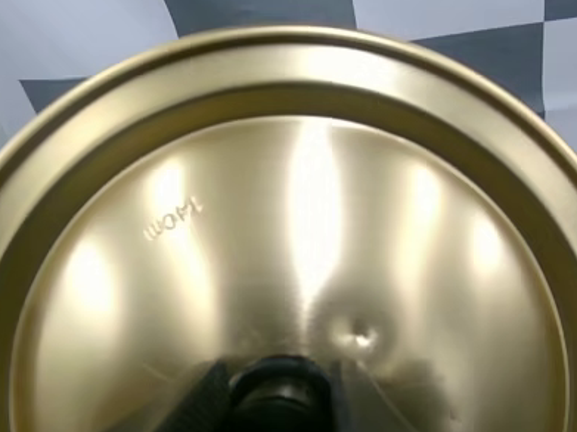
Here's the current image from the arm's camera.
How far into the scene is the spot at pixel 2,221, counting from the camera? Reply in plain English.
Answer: The spot at pixel 2,221 sits 0.150 m from the camera.
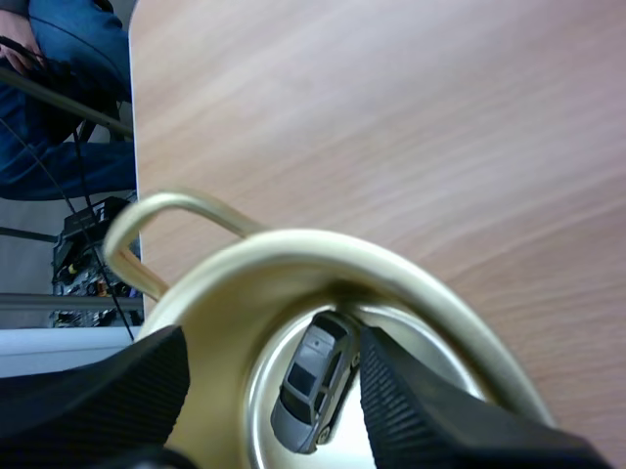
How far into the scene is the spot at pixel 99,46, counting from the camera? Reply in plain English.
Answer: The spot at pixel 99,46 sits 0.819 m from the camera.
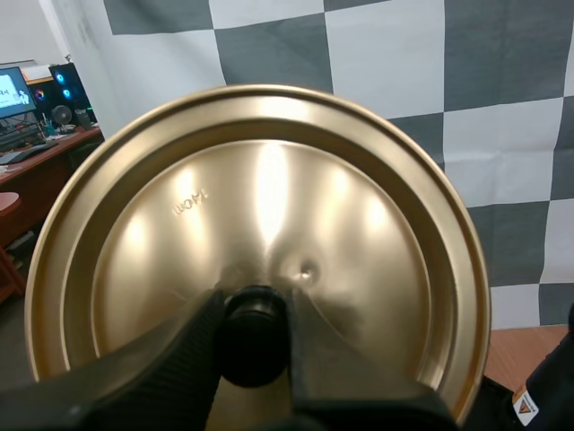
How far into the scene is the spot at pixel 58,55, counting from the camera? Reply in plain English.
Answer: The spot at pixel 58,55 sits 3.434 m from the camera.
